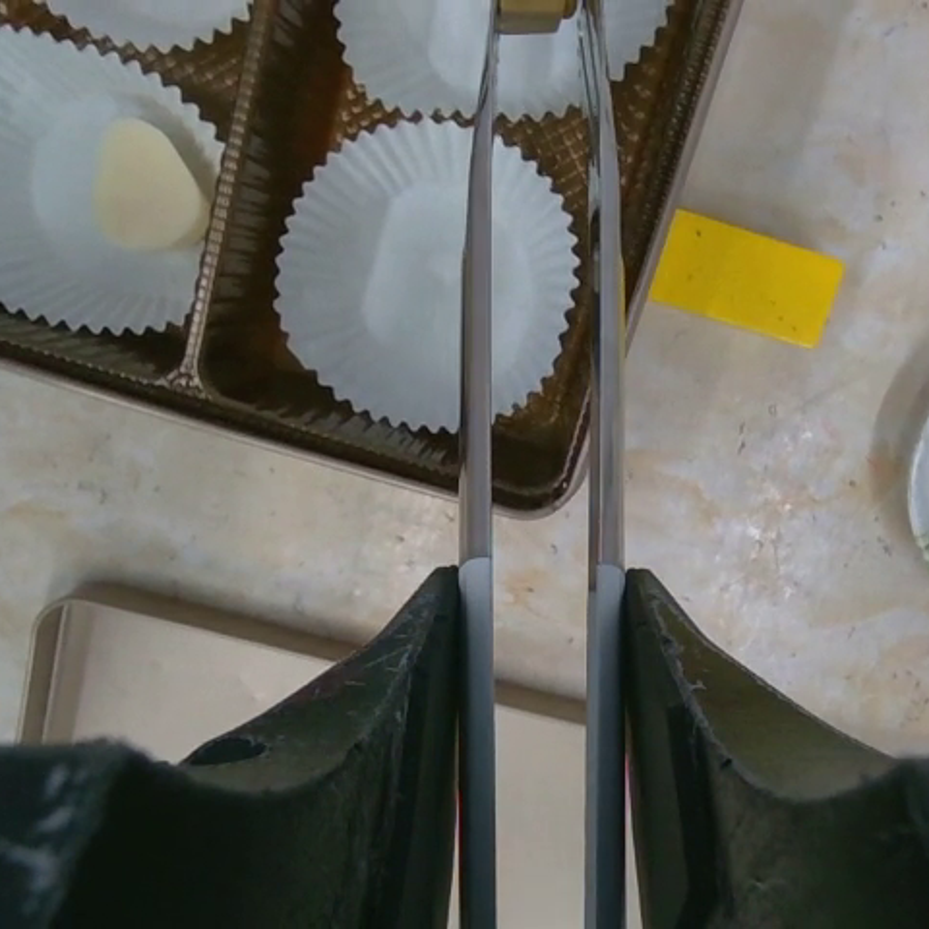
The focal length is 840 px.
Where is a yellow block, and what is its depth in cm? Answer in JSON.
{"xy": [738, 279], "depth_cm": 22.1}
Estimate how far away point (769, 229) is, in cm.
24.2
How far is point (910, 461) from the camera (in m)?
0.245
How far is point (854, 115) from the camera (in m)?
0.236
